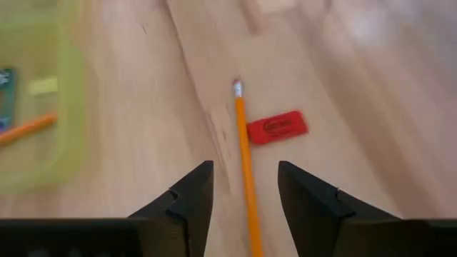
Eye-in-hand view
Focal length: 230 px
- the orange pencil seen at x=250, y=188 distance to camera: 17 centimeters
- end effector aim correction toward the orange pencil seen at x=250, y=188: right 1 centimeter and down 4 centimeters
